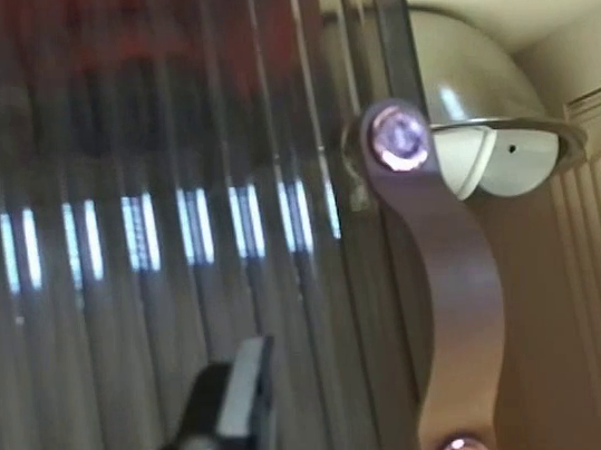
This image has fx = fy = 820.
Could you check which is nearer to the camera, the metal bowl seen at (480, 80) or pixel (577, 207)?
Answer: the metal bowl seen at (480, 80)
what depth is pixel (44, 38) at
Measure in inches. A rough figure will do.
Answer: 7 in
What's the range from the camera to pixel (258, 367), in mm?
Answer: 143 mm
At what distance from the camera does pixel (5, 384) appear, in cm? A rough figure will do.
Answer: 15 cm
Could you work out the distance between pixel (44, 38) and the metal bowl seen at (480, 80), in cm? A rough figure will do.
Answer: 24 cm
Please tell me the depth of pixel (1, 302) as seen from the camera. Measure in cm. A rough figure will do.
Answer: 16 cm
